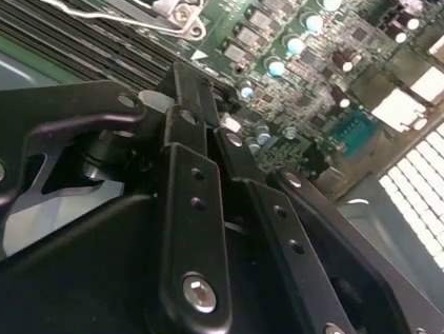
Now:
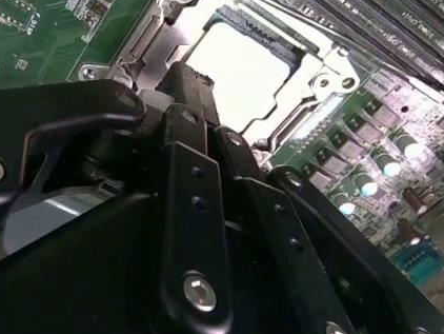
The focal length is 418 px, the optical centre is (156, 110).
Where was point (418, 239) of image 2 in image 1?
[348, 102]
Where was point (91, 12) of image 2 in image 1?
out of view
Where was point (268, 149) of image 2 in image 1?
[197, 3]
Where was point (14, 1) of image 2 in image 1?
out of view
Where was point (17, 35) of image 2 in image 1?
out of view
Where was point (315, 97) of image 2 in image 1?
out of view
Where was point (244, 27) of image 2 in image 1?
out of view
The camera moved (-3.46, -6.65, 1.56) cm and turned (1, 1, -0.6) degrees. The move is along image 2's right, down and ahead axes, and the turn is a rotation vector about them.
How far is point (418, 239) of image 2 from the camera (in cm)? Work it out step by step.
Match in image 1: (348, 102)
Lens distortion: small
With the camera's turn undone = (348, 102) rotated by (-1, -1, 0.6) degrees = (339, 111)
Parallax in y = 111 - 239 = -128 px
Pixels from centre = 111 - 110 = 1 px
Depth = (focal length × move down - pixels from centre × move ahead) / parallax = (418 × (-6.65) - 1 × 1.56) / (-128) = (-2779.7 - 1.56) / (-128) = -2781.26 / (-128) = 21.7 cm
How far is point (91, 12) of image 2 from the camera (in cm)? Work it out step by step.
Match in image 1: out of view, so can't triangulate
Estimated depth ≈ 16.4 cm
